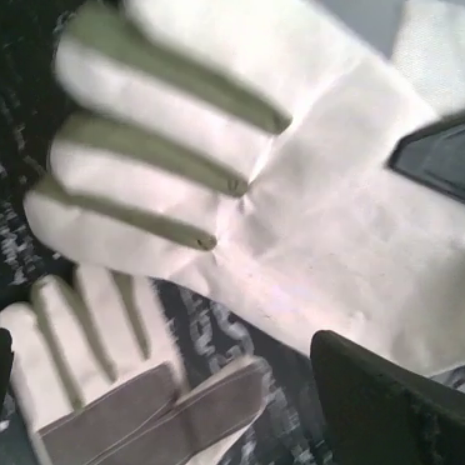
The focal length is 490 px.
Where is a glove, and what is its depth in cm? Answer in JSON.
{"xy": [226, 175], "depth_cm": 19.8}
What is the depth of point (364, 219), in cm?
21.5
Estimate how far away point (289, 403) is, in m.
0.476
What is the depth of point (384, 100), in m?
0.190
